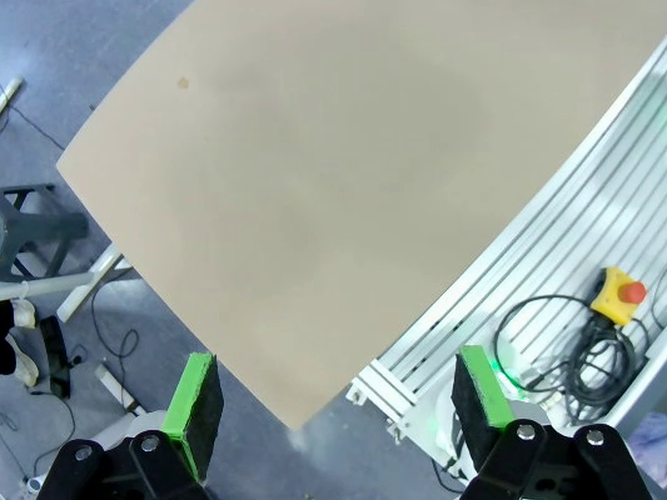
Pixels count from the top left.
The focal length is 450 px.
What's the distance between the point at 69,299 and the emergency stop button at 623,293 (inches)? 72.0 inches
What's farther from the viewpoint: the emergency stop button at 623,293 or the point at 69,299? The point at 69,299
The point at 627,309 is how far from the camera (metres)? 0.645 metres
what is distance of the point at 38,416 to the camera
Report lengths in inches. 67.0 inches
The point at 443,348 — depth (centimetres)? 75.6 centimetres
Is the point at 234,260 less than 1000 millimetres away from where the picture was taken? Yes
